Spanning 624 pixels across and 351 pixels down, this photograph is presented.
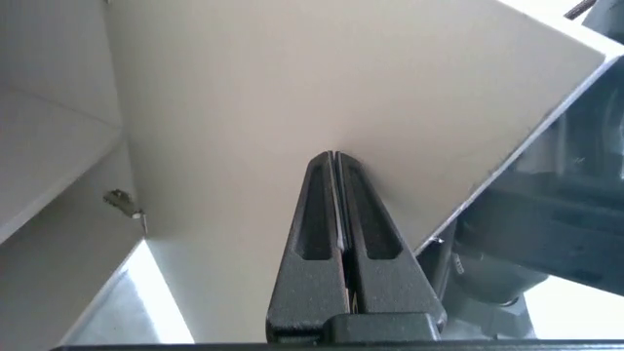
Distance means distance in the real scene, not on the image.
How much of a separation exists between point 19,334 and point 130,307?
0.197 meters

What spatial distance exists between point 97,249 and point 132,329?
0.186m

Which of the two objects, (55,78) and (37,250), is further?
(37,250)

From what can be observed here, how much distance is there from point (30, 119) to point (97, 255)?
0.933ft

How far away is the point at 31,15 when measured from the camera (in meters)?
0.324

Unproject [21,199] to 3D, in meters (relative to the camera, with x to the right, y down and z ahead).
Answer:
(-0.303, 0.021, 0.329)

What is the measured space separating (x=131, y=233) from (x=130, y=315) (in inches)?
7.12

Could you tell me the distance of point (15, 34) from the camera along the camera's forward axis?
346 millimetres

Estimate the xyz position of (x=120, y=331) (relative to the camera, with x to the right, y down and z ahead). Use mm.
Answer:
(-380, 303, 625)

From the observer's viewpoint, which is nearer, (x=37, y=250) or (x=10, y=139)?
(x=10, y=139)

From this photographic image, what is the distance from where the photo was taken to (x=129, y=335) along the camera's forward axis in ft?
2.059

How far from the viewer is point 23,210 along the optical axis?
1.058 ft

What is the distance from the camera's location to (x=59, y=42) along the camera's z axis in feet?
1.128

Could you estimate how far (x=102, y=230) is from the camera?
60.1 centimetres

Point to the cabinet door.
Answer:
(292, 78)

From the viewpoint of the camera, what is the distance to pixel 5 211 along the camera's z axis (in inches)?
12.42

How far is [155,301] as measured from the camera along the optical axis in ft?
2.245
